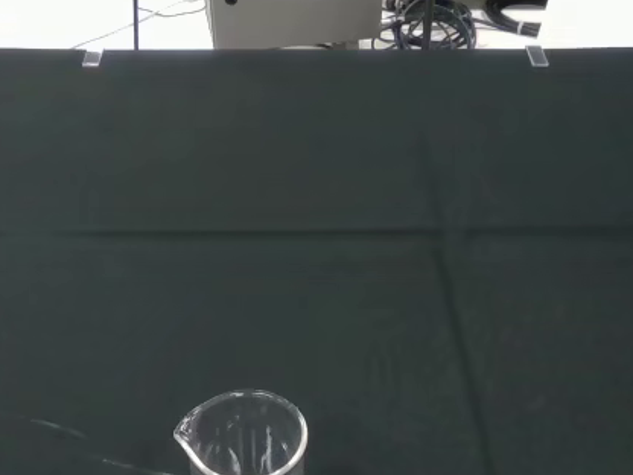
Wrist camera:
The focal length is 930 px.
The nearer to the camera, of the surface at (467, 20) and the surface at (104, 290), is the surface at (104, 290).
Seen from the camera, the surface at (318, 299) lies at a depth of 29.1 inches.
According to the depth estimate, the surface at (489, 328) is 28.2 inches from the camera.
